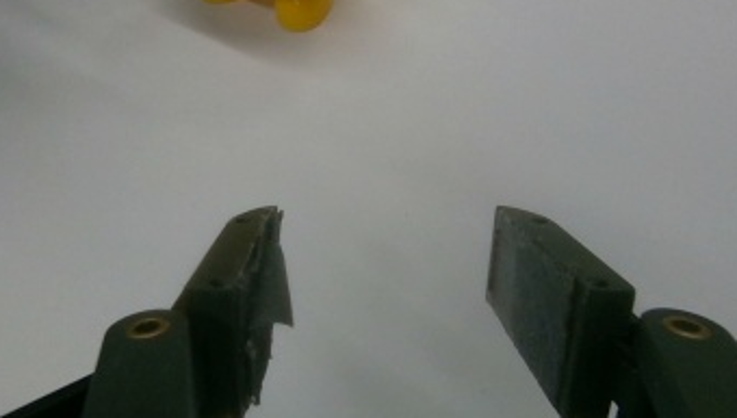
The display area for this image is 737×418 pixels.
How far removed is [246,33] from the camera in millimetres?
270

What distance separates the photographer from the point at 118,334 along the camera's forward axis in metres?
0.067

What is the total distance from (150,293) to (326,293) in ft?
0.230

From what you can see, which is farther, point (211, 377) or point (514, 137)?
point (514, 137)

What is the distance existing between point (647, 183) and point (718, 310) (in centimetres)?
5.8

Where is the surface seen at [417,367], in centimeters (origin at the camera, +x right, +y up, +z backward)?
(1.7, -5.6, -16.7)

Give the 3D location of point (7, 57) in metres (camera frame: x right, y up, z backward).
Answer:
(-0.212, 0.089, -0.263)

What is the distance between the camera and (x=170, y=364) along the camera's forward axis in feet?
0.200

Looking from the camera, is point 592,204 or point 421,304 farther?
point 592,204

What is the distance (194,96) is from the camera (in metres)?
0.242

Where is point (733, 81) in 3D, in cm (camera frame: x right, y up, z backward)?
(18.0, 6.3, -24.2)

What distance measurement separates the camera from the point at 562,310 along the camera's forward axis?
77 millimetres

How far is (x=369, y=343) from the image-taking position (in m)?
0.172

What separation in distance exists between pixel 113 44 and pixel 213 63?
0.218ft

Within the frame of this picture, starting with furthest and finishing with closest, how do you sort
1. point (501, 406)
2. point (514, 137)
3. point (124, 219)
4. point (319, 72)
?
point (319, 72)
point (514, 137)
point (124, 219)
point (501, 406)

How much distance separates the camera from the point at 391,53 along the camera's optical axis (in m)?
0.257

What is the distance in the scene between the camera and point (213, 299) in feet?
0.235

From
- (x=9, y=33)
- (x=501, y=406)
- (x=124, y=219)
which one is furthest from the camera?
(x=9, y=33)

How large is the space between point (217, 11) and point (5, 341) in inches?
8.22

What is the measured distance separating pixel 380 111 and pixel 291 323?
11.5 cm

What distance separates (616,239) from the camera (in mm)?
194

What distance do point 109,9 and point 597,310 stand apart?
32.3cm

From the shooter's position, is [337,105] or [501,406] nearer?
[501,406]
